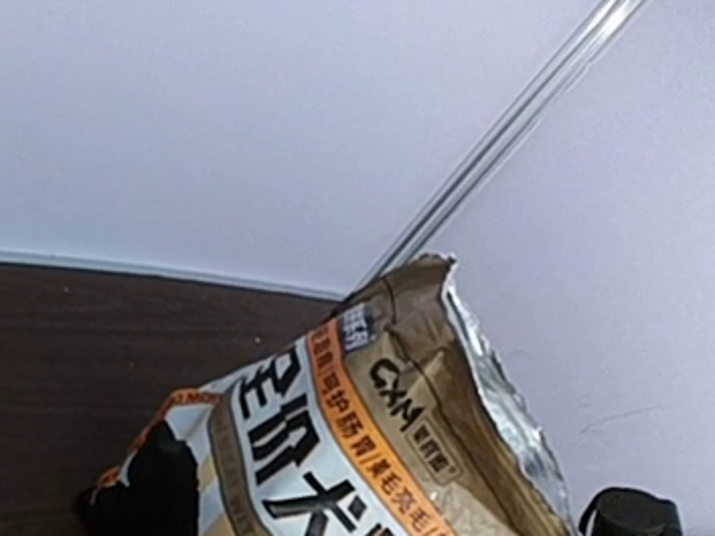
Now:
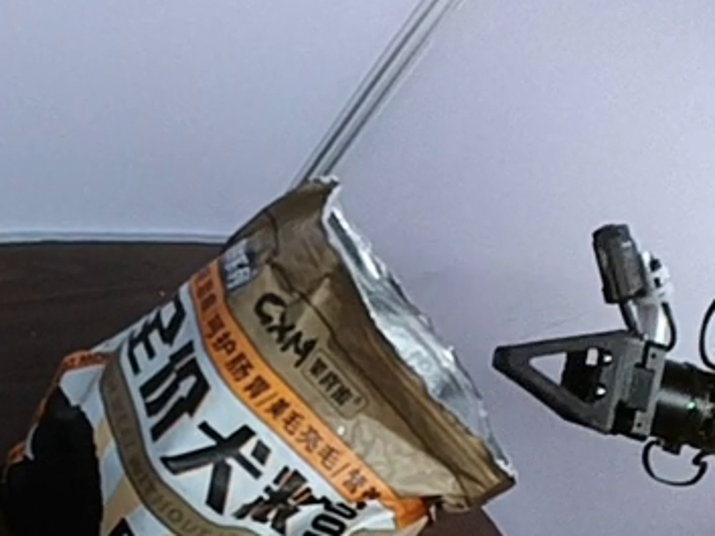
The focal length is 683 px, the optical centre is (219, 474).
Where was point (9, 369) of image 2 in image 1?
[106, 394]
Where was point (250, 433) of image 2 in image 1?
[349, 488]
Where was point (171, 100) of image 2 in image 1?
[286, 152]
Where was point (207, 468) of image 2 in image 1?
[305, 516]
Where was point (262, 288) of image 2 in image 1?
[379, 353]
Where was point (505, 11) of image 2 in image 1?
[613, 97]
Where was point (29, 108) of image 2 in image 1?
[151, 144]
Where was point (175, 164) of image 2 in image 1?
[282, 215]
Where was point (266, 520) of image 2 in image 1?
out of view
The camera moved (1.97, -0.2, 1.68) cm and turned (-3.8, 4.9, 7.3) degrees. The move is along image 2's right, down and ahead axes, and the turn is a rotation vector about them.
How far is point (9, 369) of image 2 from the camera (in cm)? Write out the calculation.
In image 1: (106, 394)
Lens distortion: too large to triangulate
Estimated depth ≈ 56.9 cm
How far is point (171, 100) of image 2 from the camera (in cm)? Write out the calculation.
In image 1: (286, 152)
Lens distortion: too large to triangulate
Estimated depth ≈ 68.6 cm
